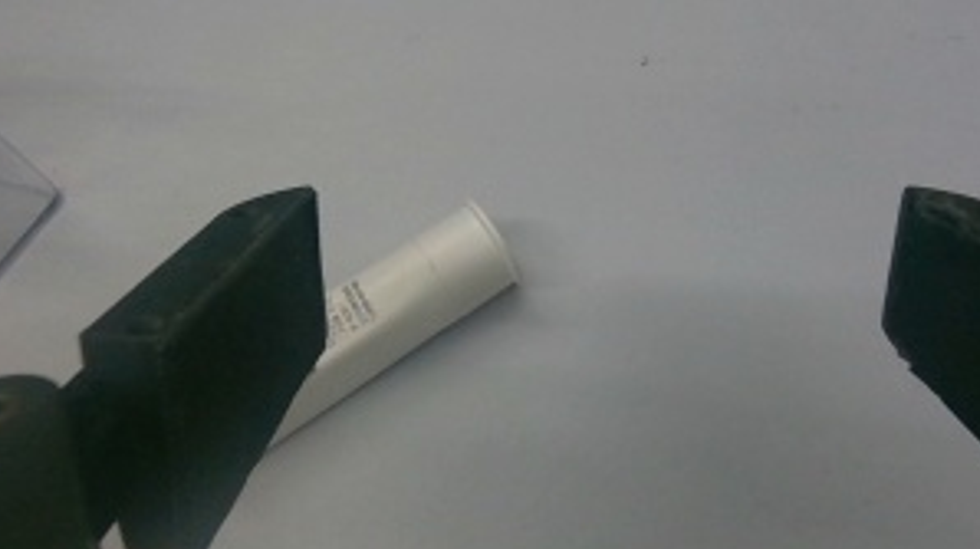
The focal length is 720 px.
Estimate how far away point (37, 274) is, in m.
0.224
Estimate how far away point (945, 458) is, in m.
0.152
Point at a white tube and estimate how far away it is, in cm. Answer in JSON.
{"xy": [409, 307], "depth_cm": 17.3}
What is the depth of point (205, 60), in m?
0.281
